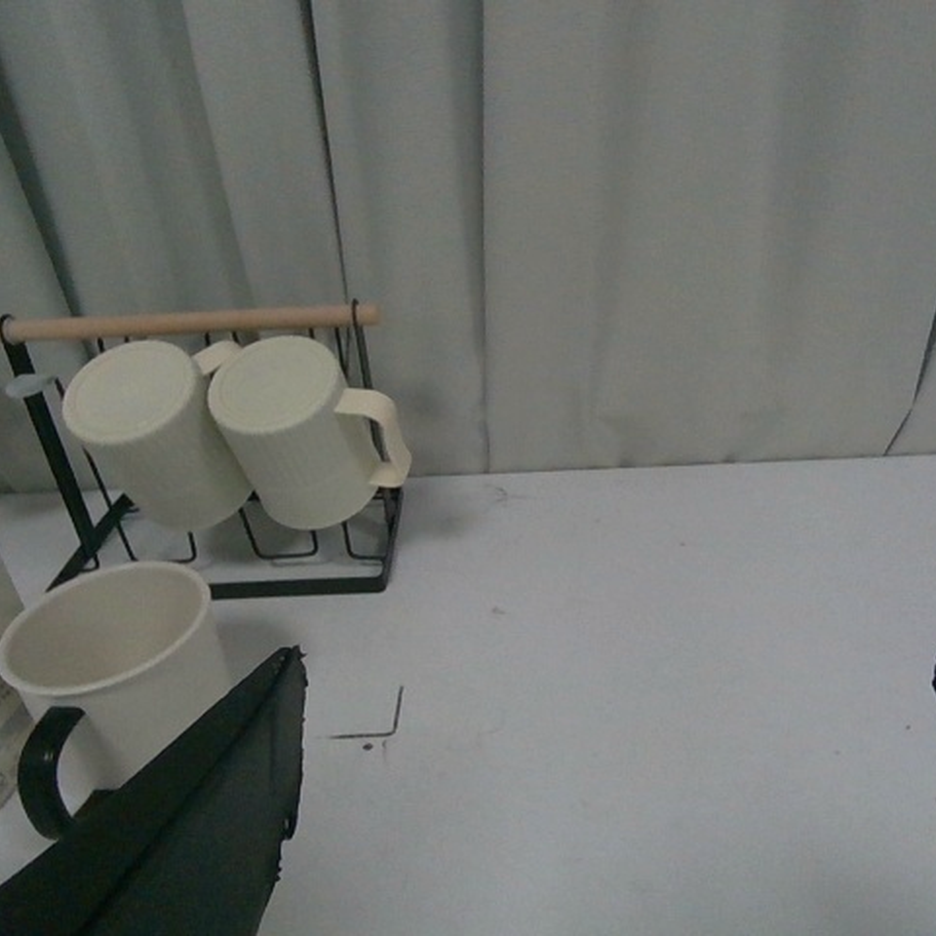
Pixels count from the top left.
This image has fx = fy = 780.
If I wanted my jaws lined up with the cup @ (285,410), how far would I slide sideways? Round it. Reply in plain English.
Centering the tool tip on the cup @ (285,410) calls for a sideways translation of 14 cm left.
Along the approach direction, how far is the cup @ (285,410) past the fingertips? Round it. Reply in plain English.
Looking down the gripper's axis, the fingertips are behind the cup @ (285,410) by 31 cm.
